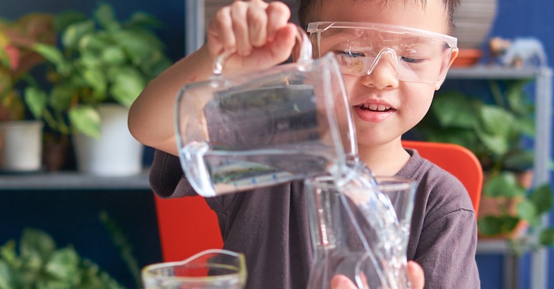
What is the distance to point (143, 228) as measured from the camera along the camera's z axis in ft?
8.46

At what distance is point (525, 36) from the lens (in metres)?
2.62

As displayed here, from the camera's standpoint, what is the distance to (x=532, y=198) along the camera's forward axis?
2.32 m

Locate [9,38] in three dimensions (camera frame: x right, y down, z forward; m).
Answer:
(-0.71, -0.28, 2.13)

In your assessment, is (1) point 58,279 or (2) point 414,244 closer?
(2) point 414,244

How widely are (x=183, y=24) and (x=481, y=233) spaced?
111 cm

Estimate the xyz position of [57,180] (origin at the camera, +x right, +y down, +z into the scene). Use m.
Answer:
(-0.59, 0.10, 2.16)

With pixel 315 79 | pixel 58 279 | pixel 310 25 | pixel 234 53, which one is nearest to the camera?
pixel 315 79

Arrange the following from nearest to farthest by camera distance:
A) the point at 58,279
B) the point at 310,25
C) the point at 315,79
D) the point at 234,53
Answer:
the point at 315,79 → the point at 234,53 → the point at 310,25 → the point at 58,279

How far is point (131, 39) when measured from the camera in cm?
214

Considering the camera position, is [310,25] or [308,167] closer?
[308,167]

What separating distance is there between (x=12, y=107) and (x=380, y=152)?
54.1 inches

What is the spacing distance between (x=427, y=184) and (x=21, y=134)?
1.37 m

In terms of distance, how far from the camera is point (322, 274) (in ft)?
2.14

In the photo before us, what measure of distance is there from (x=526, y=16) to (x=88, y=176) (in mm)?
1485

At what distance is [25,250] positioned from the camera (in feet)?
7.18

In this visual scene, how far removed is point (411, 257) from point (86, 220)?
5.60ft

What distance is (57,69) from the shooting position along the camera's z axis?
2.12m

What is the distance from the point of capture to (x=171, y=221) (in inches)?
54.6

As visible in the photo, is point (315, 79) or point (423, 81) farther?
point (423, 81)

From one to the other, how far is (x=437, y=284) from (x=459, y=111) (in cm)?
146

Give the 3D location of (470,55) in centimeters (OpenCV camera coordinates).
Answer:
(56, -26, 231)

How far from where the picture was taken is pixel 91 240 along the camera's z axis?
259cm
